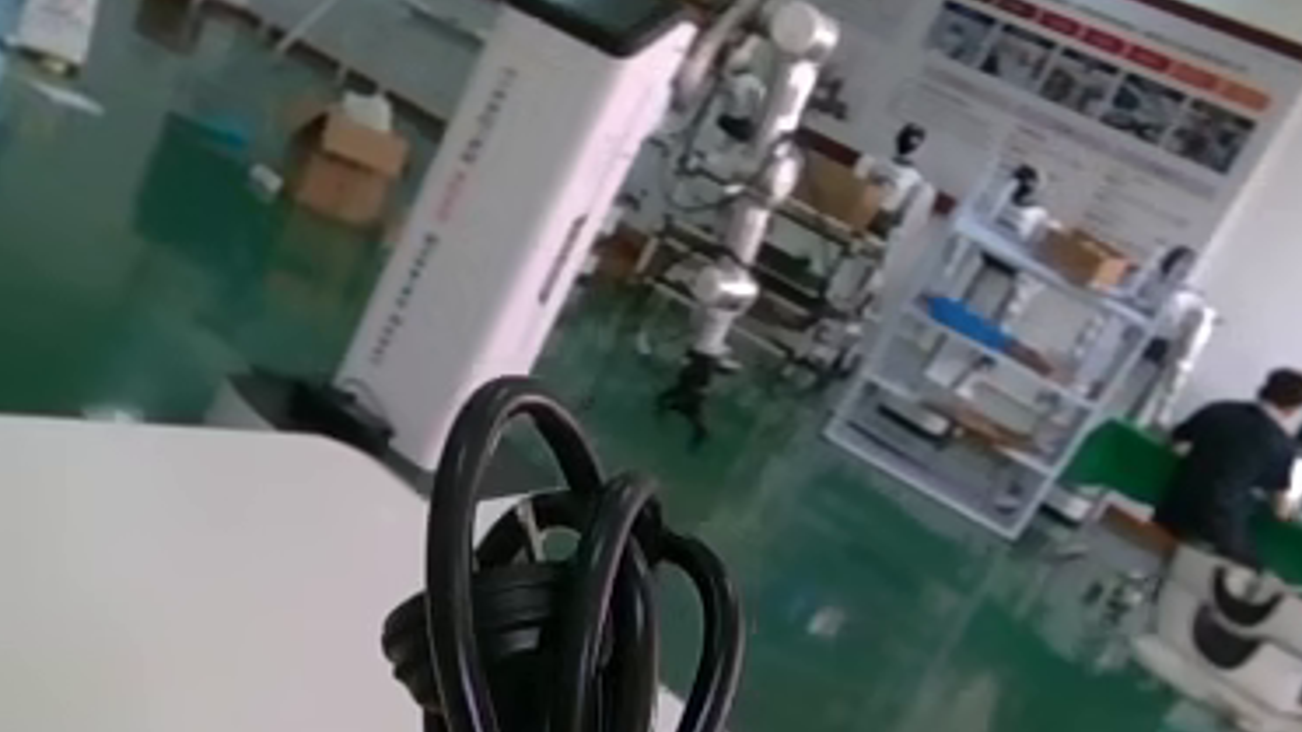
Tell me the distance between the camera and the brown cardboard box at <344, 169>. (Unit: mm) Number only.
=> 6082
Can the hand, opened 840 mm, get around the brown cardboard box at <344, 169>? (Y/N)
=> Y
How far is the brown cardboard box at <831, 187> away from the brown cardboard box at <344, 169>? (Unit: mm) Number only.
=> 2298
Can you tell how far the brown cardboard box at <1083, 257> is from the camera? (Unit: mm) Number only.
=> 6001
